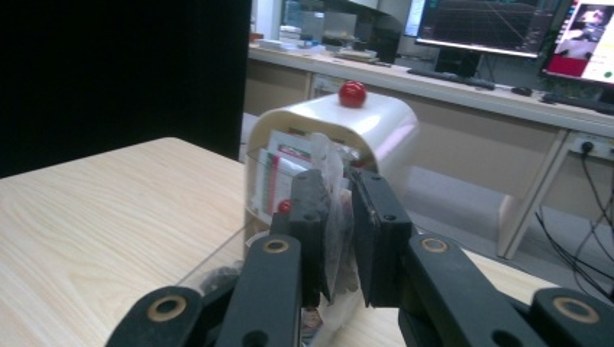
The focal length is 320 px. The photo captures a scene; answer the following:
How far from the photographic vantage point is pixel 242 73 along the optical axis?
4.437 feet

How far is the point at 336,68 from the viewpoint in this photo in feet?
5.021

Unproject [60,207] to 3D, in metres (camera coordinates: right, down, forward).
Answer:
(-0.346, 0.048, 0.439)

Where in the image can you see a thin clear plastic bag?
[332,174]

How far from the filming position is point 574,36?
55.39 inches

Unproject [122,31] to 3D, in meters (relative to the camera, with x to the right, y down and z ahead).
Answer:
(-0.591, -0.458, 1.003)

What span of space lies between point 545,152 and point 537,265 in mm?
590

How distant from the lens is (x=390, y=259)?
7.7cm

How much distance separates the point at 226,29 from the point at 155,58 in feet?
0.952

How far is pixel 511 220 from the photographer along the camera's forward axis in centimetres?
149.3

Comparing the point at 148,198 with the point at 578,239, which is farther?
the point at 578,239

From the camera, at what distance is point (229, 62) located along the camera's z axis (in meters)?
1.286

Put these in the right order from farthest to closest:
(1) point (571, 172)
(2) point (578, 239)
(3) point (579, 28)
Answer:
(2) point (578, 239)
(3) point (579, 28)
(1) point (571, 172)

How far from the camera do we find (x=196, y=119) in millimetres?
1288

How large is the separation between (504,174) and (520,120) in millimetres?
239

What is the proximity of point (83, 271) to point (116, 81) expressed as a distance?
89.6 cm

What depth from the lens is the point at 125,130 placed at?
1107mm

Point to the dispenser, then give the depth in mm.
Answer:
(377,126), 259 mm

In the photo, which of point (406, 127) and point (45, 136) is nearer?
point (406, 127)
